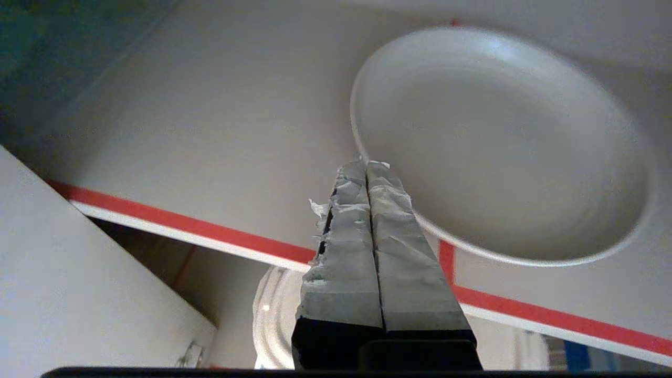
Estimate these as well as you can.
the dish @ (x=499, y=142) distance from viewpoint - 252 millimetres
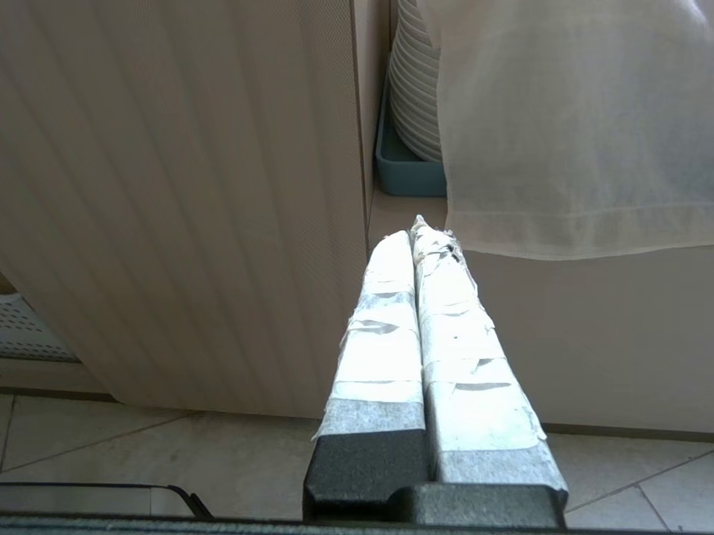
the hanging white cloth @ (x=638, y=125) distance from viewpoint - 389 millimetres
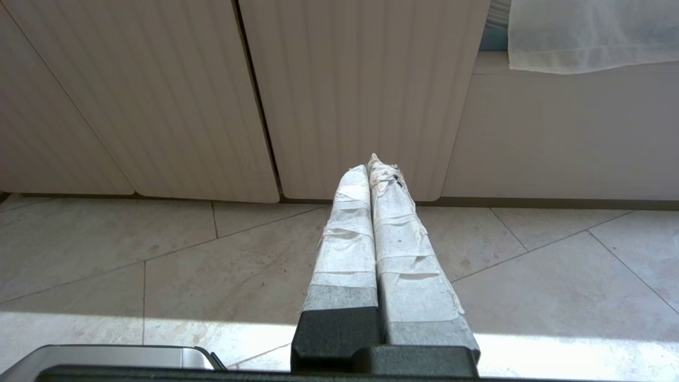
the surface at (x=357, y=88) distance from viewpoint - 671 millimetres
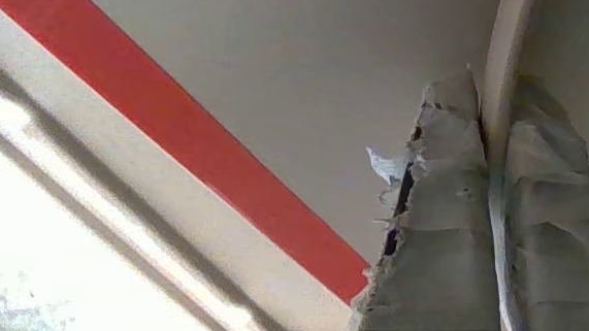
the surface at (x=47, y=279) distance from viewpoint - 673 millimetres
